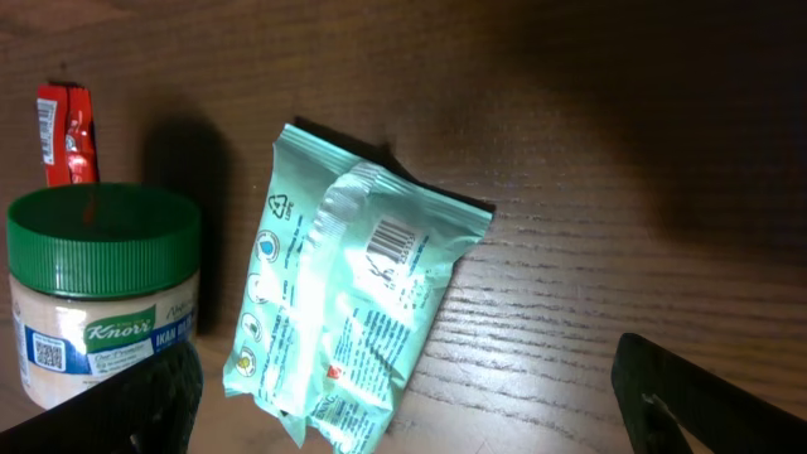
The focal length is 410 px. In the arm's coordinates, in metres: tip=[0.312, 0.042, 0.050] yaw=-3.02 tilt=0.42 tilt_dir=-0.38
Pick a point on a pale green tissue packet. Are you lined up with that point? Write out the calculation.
Pale green tissue packet: at (362, 240)
Spot straight below the gripper: (462, 284)
Gap right in the image ≈ -0.031 m
Gap up in the image ≈ 0.019 m
Image right, in the arm's axes = (cos(yaw), sin(yaw)) = (cos(-3.02), sin(-3.02)) = (-0.993, -0.121)
Image up, in the arm's axes = (-sin(yaw), cos(yaw)) = (0.121, -0.993)
Move = gap right · image right + gap up · image up = -0.031 · (-0.993, -0.121) + 0.019 · (0.121, -0.993) = (0.033, -0.015) m
New position = tip + move = (0.312, 0.042) + (0.033, -0.015) = (0.345, 0.027) m
Length of the move = √(0.033² + (-0.015)²) = 0.036 m
Lined up (within 0.02 m)? 0.036 ≥ 0.02, so no
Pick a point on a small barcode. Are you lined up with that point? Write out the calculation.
Small barcode: at (394, 237)
Spot straight below the gripper: (462, 284)
Gap right in the image ≈ -0.021 m
Gap up in the image ≈ 0.021 m
Image right, in the arm's axes = (cos(yaw), sin(yaw)) = (cos(-3.02), sin(-3.02)) = (-0.993, -0.121)
Image up, in the arm's axes = (-sin(yaw), cos(yaw)) = (0.121, -0.993)
Move = gap right · image right + gap up · image up = -0.021 · (-0.993, -0.121) + 0.021 · (0.121, -0.993) = (0.023, -0.018) m
New position = tip + move = (0.312, 0.042) + (0.023, -0.018) = (0.335, 0.024) m
Length of the move = √(0.023² + (-0.018)²) = 0.029 m
Lined up (within 0.02 m)? 0.029 ≥ 0.02, so no
